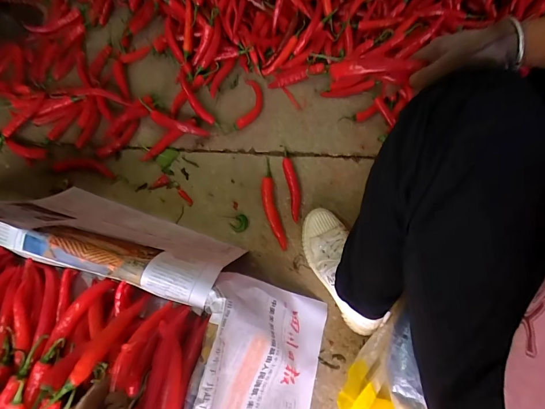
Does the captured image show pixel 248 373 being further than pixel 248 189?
No

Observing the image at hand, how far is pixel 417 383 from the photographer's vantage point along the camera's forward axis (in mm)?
461

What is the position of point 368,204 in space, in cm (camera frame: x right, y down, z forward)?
(11.7, 0.0, 41.3)

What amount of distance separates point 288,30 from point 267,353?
0.667 m

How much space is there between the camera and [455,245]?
31.2cm

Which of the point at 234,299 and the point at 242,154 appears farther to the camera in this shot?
the point at 242,154

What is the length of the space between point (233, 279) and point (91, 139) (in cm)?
44.9

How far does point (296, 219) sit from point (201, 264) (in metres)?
0.252

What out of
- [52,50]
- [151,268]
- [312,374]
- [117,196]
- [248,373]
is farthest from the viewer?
[52,50]

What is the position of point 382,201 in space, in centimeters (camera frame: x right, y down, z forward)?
(12.5, -0.3, 38.5)

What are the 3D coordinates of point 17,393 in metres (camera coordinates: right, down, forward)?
(-0.291, 0.216, 0.387)

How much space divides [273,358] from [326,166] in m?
0.388

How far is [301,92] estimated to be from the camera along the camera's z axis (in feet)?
2.525

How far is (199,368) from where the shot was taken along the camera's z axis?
40.2cm

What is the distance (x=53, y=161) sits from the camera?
682 mm

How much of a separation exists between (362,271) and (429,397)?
15.1 cm

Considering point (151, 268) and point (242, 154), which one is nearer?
point (151, 268)

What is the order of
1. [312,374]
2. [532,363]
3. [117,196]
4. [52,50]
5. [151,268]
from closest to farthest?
[532,363] < [151,268] < [312,374] < [117,196] < [52,50]

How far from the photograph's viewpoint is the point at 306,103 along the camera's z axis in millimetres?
769

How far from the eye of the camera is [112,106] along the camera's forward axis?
0.707m

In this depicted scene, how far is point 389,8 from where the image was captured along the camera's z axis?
81.6 cm

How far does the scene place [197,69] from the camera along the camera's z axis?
740 millimetres

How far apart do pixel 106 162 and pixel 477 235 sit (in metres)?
0.653
